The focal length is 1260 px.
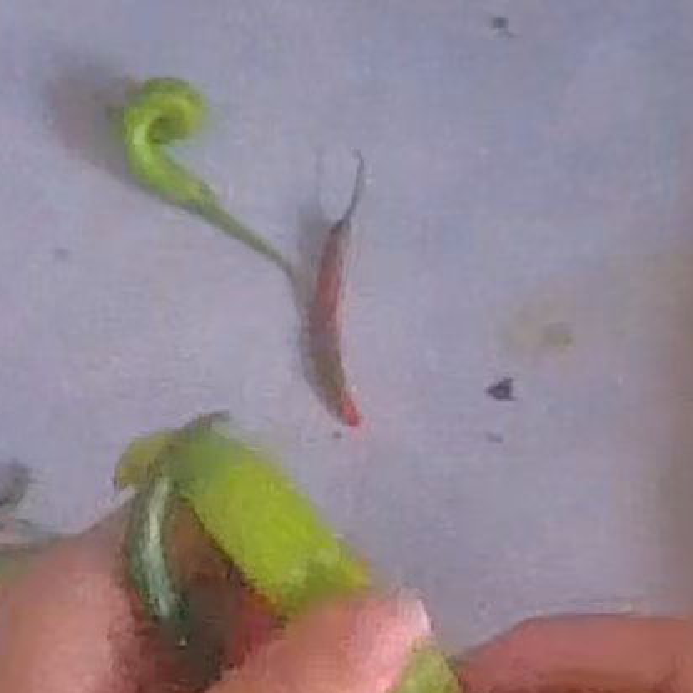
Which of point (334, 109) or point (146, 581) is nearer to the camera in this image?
point (146, 581)

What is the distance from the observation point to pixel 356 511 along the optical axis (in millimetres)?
491

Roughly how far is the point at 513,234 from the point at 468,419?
7.4cm

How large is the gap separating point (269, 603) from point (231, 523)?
1.5 centimetres

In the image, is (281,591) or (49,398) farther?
(49,398)

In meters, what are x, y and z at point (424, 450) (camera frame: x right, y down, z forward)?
(0.030, 0.040, 0.496)

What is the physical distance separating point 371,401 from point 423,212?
76 mm

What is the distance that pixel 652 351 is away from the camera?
505mm

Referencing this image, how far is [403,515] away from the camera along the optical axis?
493 mm

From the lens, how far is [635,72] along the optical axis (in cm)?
50.0

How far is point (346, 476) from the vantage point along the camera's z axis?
0.491 metres

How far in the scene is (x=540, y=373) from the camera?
0.502 metres

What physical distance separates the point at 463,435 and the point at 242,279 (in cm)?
10.5

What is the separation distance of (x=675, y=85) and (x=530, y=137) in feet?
0.186

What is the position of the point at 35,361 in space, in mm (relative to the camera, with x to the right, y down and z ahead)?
(-121, 6, 484)

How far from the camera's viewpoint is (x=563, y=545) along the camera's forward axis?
50.2 cm

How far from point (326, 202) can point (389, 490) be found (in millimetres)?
114

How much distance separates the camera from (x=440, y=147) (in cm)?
49.9

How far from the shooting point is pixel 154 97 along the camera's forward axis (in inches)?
18.56

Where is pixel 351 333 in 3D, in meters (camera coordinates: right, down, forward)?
(0.002, -0.005, 0.493)

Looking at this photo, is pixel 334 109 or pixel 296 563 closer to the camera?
pixel 296 563
